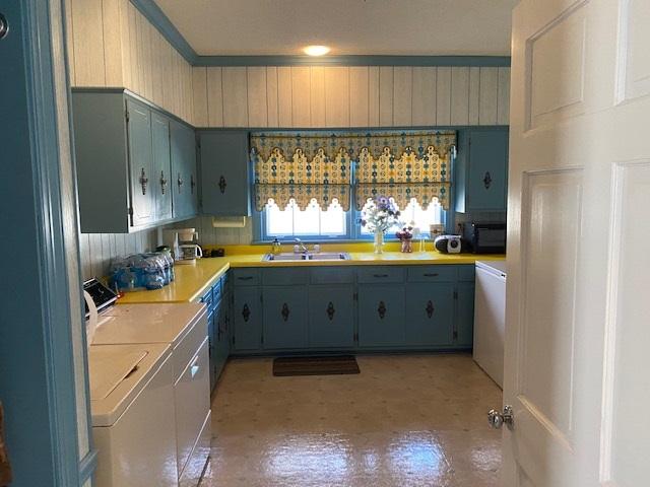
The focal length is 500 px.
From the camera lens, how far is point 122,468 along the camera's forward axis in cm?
149

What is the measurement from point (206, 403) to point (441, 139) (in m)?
3.11

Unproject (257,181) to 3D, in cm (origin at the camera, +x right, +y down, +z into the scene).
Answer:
(-63, -58, 465)

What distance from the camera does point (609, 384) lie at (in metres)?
0.83

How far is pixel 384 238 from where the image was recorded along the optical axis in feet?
15.9

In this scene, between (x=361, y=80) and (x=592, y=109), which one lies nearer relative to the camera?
(x=592, y=109)

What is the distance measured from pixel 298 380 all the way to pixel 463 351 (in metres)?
1.56

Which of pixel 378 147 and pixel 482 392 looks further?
pixel 378 147

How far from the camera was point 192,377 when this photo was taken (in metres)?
2.46

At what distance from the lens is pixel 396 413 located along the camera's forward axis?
329 cm

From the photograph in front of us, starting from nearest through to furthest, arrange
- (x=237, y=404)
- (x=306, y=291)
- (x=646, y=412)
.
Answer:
(x=646, y=412), (x=237, y=404), (x=306, y=291)

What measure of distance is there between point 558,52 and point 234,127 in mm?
3652

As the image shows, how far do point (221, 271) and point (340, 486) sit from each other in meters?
1.84

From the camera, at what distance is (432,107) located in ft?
14.5

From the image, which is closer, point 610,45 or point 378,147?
point 610,45

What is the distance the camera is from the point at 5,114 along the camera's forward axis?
0.88 metres

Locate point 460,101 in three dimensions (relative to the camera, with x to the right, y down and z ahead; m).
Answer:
(1.20, -1.26, 4.41)

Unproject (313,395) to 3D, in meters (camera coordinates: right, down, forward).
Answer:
(-0.08, 1.09, 3.58)

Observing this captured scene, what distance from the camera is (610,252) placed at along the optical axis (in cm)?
82

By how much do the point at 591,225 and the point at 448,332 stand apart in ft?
11.8

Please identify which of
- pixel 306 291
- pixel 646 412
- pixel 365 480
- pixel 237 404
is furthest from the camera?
pixel 306 291

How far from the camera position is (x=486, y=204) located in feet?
14.6

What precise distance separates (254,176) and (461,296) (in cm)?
216
